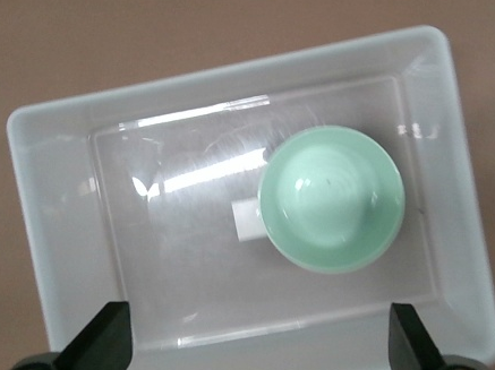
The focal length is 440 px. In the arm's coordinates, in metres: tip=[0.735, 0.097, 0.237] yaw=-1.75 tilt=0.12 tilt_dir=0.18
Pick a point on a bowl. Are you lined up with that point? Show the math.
Bowl: at (331, 187)
Going straight down, the gripper lands at: (288, 241)
Offset right in the image ≈ 0.039 m
Offset up in the image ≈ 0.047 m
Image right, in the arm's axes = (cos(yaw), sin(yaw)) = (cos(-1.75), sin(-1.75)) = (-0.178, -0.984)
Image up, in the arm's axes = (-sin(yaw), cos(yaw)) = (0.984, -0.178)
Move = offset right × image right + offset up × image up = 0.039 × (-0.178, -0.984) + 0.047 × (0.984, -0.178) = (0.039, -0.047) m
Goal = tip + move = (0.735, 0.097) + (0.039, -0.047) = (0.774, 0.050) m
Length of the move = √(0.039² + (-0.047)²) = 0.061 m
Lined up (within 0.02 m)? 0.061 ≥ 0.02, so no
